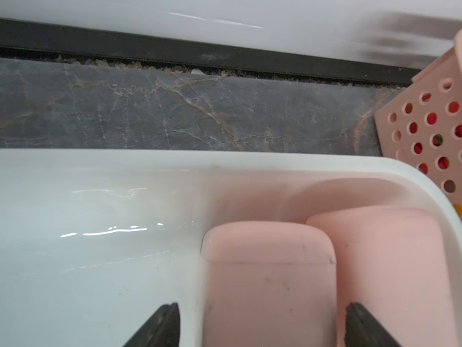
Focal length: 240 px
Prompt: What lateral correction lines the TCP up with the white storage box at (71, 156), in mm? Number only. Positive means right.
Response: -70

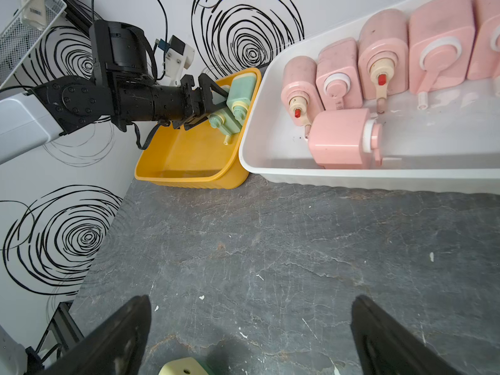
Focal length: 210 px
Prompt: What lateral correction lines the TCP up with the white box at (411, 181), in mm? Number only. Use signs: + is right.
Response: 156

